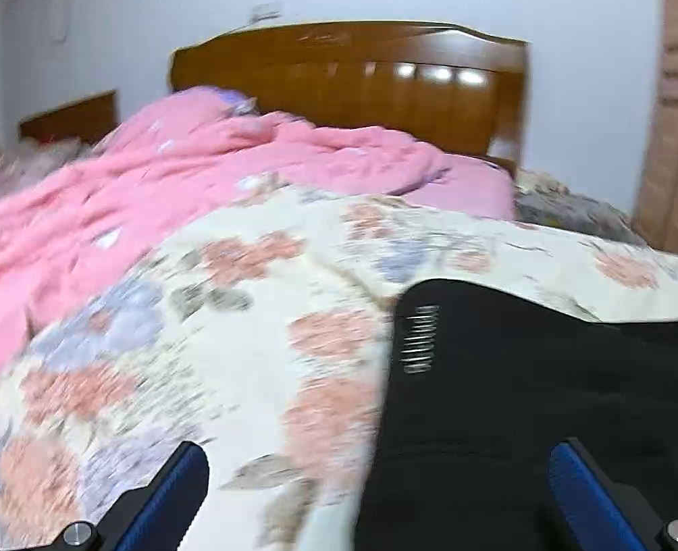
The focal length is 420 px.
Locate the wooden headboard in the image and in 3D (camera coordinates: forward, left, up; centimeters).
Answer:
(348, 80), at (170.4, -2.5, 86.9)

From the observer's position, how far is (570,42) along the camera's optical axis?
4.622ft

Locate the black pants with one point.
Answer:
[551, 425]

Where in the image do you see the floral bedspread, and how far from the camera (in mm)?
(248,358), 292 mm

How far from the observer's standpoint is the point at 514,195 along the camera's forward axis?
1459 millimetres

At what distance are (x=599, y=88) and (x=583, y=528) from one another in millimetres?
1966

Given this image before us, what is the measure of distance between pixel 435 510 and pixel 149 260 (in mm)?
400

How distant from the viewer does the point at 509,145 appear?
161.5 cm

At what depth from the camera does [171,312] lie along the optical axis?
34.6 centimetres

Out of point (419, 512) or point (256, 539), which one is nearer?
point (419, 512)

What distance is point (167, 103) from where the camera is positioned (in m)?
1.591

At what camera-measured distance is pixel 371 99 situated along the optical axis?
66.45 inches

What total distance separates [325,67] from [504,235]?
60.87 inches

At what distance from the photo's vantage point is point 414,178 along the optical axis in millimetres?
1135

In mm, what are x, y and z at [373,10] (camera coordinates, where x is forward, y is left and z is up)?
(1662, -123, 1250)

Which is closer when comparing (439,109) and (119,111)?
(439,109)

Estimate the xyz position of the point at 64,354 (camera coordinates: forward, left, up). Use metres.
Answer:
(0.279, 0.224, -0.055)

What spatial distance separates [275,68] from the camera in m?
1.810

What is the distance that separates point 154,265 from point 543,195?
1.604 meters

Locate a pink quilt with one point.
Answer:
[146,223]

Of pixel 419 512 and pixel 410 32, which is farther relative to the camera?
pixel 410 32
